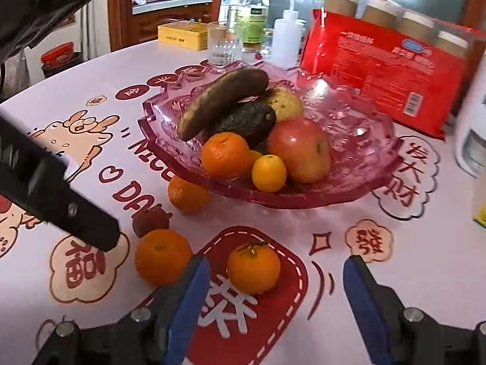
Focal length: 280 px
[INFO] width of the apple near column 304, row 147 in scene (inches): 2.8
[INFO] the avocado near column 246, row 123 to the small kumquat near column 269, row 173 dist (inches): 2.3
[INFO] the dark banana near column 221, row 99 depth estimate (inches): 9.9
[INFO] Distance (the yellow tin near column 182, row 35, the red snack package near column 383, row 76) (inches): 19.9
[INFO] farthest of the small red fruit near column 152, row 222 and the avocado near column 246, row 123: avocado
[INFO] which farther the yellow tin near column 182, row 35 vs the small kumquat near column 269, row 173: yellow tin
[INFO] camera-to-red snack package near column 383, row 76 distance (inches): 16.1
